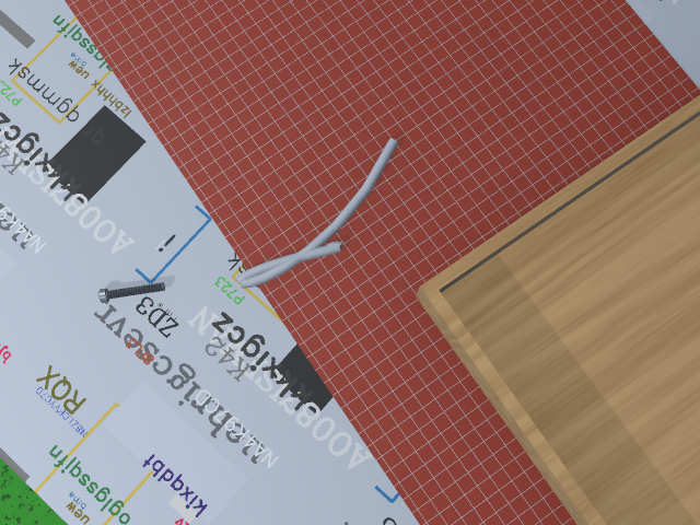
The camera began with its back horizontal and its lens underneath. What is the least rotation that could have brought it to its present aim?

11°

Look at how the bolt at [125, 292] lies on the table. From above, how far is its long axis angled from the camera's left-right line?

9°

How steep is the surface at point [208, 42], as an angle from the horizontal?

0°

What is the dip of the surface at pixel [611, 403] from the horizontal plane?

0°

